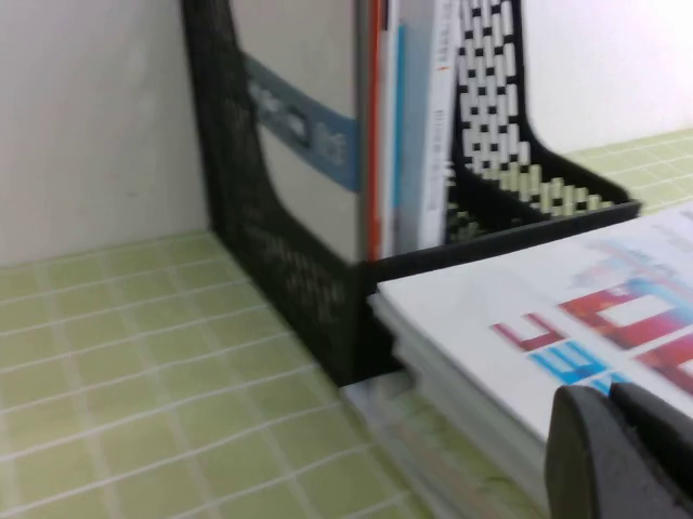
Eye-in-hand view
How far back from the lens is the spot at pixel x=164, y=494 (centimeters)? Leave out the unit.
38.2
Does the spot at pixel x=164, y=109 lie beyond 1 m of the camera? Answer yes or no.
No
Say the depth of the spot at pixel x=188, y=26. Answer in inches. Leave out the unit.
20.4
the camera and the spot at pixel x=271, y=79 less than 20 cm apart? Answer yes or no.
No
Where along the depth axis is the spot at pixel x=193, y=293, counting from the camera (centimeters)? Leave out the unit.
55.2
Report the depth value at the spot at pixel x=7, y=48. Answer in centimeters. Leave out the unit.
48.0
